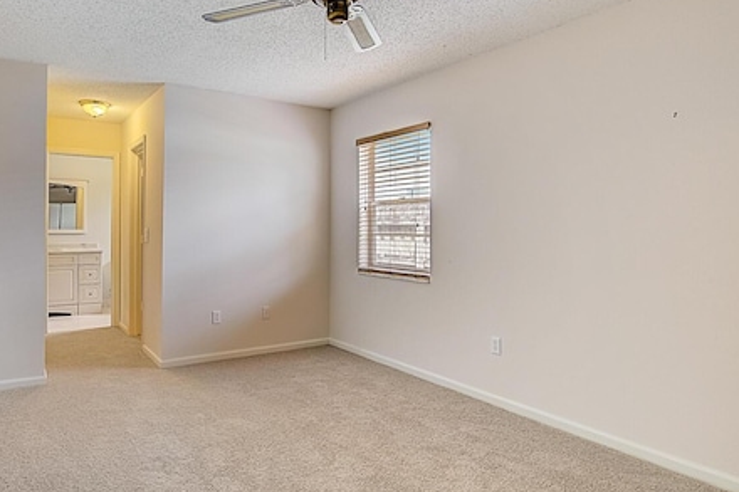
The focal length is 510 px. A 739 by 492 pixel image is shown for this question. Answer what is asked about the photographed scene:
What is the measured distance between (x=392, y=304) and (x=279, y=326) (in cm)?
119

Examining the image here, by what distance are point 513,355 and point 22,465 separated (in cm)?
293

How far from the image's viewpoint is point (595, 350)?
3123 millimetres

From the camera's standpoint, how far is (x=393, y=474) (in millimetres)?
2580

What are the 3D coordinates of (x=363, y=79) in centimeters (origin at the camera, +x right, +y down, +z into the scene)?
(-6, -139, 425)

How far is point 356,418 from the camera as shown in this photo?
3300mm

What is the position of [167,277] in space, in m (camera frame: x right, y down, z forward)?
(-1.77, 0.27, 4.29)

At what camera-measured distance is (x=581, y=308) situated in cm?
319

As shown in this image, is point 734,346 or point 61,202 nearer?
point 734,346

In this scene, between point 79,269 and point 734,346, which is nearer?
point 734,346

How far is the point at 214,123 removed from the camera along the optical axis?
4.50 m

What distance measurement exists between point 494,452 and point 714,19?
242cm

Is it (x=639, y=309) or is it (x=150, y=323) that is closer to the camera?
(x=639, y=309)

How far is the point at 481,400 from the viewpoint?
3748 millimetres

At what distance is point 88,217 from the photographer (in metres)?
7.54

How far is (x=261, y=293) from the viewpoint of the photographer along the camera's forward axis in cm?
484

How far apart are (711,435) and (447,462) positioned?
124cm

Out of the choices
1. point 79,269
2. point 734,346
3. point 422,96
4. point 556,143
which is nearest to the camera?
point 734,346

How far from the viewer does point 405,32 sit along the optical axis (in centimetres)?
323

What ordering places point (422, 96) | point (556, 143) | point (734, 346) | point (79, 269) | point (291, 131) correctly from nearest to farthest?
point (734, 346)
point (556, 143)
point (422, 96)
point (291, 131)
point (79, 269)

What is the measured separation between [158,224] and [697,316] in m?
3.87

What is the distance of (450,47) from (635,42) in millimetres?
1129

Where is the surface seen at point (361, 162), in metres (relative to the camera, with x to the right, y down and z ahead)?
(-0.09, -0.81, 4.90)
